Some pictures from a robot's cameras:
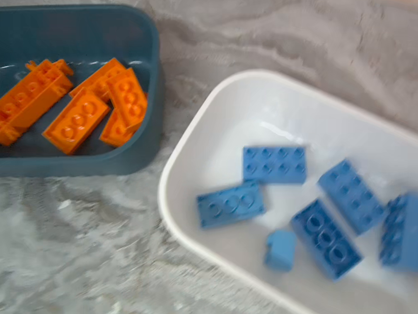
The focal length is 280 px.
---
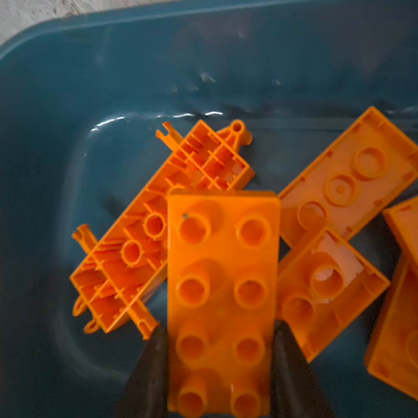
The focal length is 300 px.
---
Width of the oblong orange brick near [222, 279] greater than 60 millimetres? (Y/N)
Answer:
N
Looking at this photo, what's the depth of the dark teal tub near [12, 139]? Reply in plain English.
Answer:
That's 145 millimetres.
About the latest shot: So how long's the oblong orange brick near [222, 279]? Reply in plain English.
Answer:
Best guess, 59 millimetres.
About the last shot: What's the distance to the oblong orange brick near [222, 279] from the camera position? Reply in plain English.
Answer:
About 83 millimetres from the camera.
